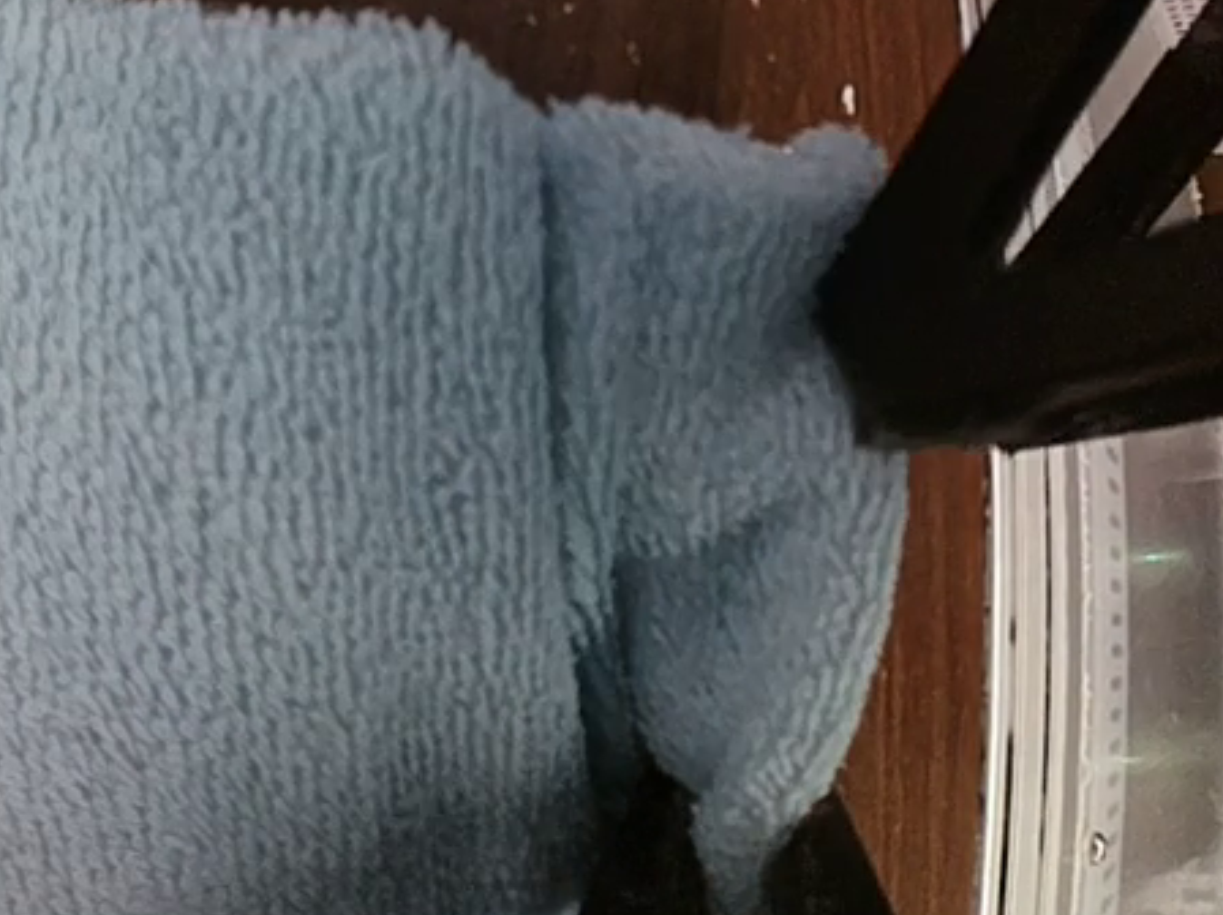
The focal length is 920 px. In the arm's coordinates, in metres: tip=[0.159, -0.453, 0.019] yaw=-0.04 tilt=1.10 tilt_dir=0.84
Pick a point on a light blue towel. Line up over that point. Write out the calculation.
Light blue towel: at (341, 445)
Going straight down, the gripper lands at: (640, 789)
Offset right in the image: about -0.052 m
Offset up in the image: about 0.032 m
Image right, in the arm's axes = (cos(yaw), sin(yaw)) = (cos(-0.04), sin(-0.04)) = (0.999, -0.040)
Image up, in the arm's axes = (-sin(yaw), cos(yaw)) = (0.040, 0.999)
Move = offset right * image right + offset up * image up = -0.052 * (0.999, -0.040) + 0.032 * (0.040, 0.999) = (-0.051, 0.034) m
New position = tip + move = (0.159, -0.453) + (-0.051, 0.034) = (0.108, -0.419) m
Distance to move = sqrt((-0.051)^2 + 0.034^2) = 0.061 m
Lined up before the move (within 0.02 m)? 0.061 >= 0.02, so no
